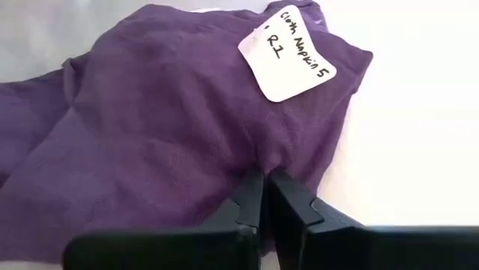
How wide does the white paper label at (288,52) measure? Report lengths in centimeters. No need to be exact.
3 centimeters, roughly.

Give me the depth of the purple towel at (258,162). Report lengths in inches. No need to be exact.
4 inches, roughly.

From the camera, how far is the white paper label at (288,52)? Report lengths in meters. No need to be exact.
I'd say 0.12 meters.

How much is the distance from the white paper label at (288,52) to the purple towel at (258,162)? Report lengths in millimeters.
Somewhere around 58 millimeters.

